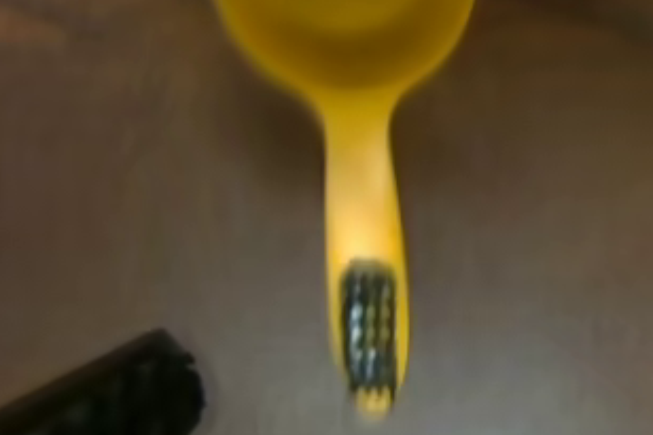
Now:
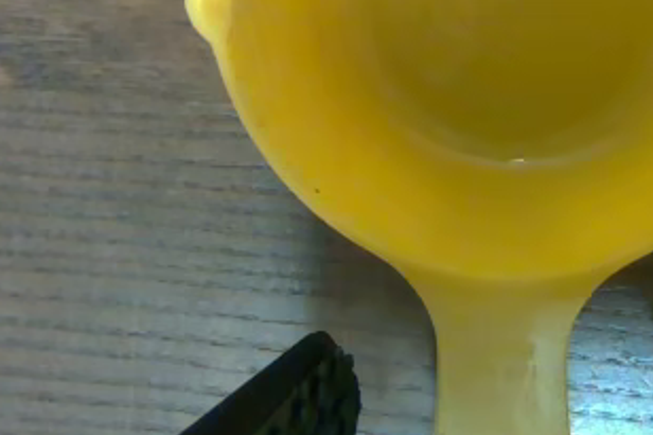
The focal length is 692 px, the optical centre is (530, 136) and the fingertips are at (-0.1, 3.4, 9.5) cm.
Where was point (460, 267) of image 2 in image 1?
[334, 86]
